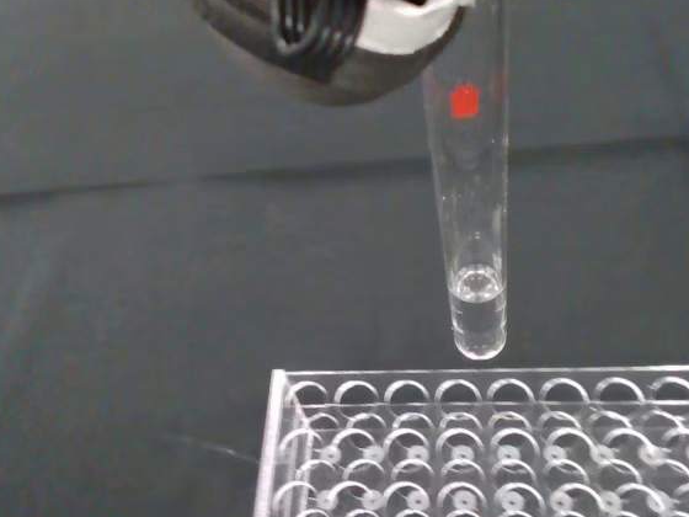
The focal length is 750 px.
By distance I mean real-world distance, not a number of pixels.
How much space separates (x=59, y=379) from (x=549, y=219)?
12.77 inches

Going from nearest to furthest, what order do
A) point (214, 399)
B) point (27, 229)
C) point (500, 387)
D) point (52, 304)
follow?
point (500, 387), point (214, 399), point (52, 304), point (27, 229)

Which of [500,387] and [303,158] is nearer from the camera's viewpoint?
[500,387]

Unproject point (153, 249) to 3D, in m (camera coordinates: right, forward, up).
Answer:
(-0.131, 0.523, 0.006)

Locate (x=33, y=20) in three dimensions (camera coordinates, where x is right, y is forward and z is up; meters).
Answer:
(-0.286, 0.713, 0.220)

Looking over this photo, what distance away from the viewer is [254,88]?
608 mm

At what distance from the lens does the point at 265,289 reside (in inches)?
19.20

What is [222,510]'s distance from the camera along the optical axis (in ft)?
1.325

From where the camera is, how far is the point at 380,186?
0.526 m

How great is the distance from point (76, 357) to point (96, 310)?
35 millimetres

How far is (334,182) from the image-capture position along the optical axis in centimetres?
53.5

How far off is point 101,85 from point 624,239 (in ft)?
1.427

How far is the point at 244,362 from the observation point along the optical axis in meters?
0.457

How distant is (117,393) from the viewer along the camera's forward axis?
0.458m

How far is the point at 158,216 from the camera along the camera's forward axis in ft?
1.774

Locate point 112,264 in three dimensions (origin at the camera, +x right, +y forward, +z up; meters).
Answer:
(-0.158, 0.520, -0.004)

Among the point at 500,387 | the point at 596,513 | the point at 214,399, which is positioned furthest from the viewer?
the point at 214,399

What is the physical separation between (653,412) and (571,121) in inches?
9.21

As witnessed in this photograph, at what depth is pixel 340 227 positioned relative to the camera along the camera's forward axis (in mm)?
510

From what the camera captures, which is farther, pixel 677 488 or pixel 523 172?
pixel 523 172

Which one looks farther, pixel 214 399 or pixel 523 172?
pixel 523 172

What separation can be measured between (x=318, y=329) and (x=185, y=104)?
24.9cm

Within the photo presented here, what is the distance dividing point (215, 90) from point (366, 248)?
21.1 cm
